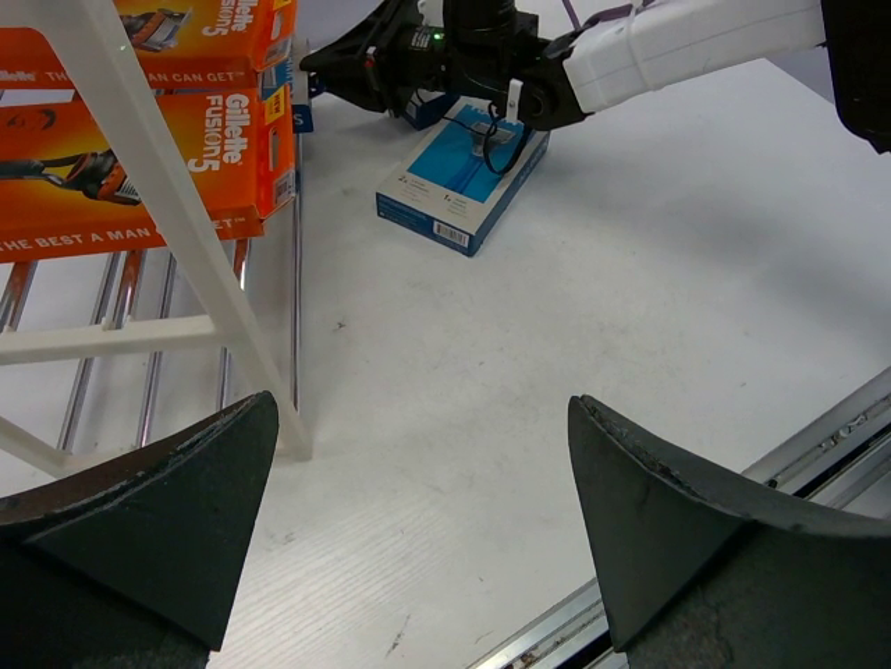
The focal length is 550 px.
- the orange box @ 190,42 L/R: left
- the orange box @ 190,42 camera range: 35.6 centimeters
